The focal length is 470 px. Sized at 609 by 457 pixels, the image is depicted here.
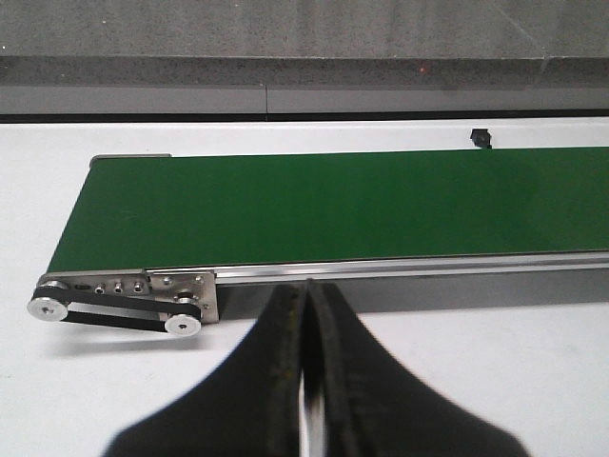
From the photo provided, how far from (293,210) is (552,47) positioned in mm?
461

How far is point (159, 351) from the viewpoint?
388mm

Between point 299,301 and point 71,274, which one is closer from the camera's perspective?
point 299,301

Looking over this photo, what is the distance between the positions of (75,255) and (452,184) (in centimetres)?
34.0

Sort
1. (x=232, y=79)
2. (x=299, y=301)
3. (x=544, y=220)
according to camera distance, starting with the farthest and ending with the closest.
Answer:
(x=232, y=79)
(x=544, y=220)
(x=299, y=301)

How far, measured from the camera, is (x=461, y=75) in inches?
24.97

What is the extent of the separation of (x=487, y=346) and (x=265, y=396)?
380 mm

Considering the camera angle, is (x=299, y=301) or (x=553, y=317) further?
(x=553, y=317)

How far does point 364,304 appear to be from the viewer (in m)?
0.431

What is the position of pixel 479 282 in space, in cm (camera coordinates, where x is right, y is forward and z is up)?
(16.8, 45.3, -7.2)

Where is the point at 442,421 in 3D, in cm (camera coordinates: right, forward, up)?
(1.9, 6.4, -2.9)

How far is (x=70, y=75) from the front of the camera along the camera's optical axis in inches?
23.75

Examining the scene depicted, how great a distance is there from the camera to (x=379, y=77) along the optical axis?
0.630 m

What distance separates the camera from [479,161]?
483 millimetres

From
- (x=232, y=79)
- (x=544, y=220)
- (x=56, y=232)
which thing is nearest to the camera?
(x=544, y=220)

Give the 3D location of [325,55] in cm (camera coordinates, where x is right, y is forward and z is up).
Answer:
(2.7, 60.6, 19.6)

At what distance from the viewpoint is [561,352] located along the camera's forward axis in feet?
1.295

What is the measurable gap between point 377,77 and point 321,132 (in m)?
0.105

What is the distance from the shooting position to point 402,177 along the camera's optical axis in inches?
18.13

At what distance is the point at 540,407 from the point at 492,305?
9.6cm

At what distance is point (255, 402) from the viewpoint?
0.067 meters

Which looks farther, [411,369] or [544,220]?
[544,220]

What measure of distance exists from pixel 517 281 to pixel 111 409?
0.372 meters
